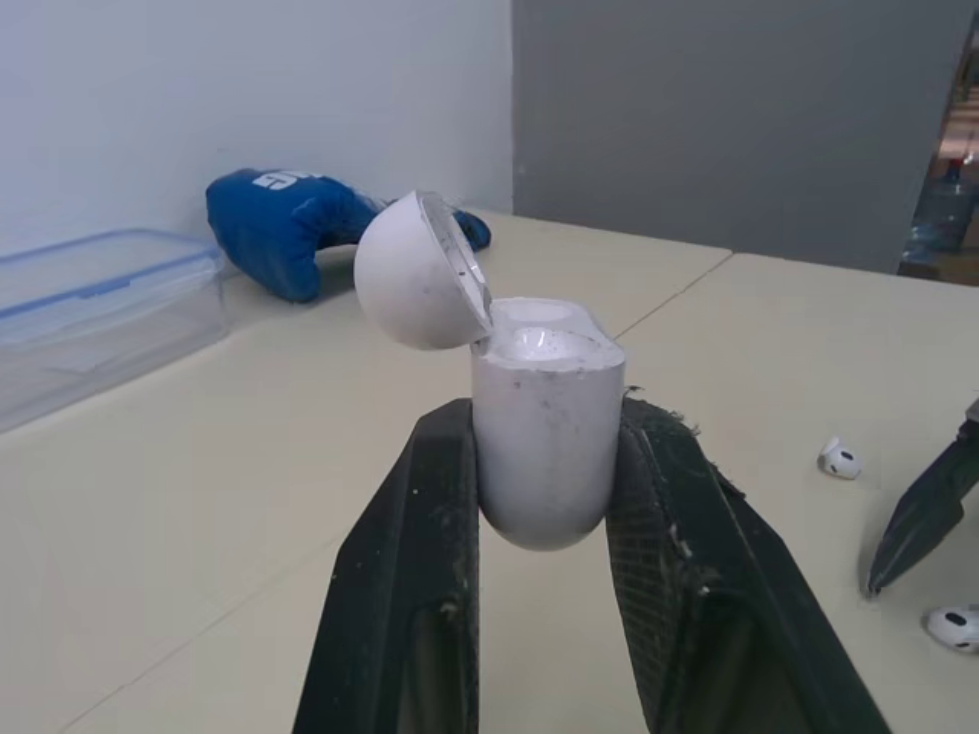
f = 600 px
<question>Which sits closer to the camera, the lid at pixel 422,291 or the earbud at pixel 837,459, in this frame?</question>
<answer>lid</answer>
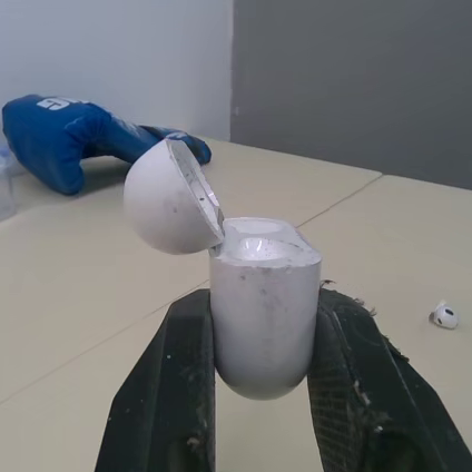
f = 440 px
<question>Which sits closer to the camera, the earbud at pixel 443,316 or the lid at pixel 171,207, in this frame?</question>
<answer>lid</answer>
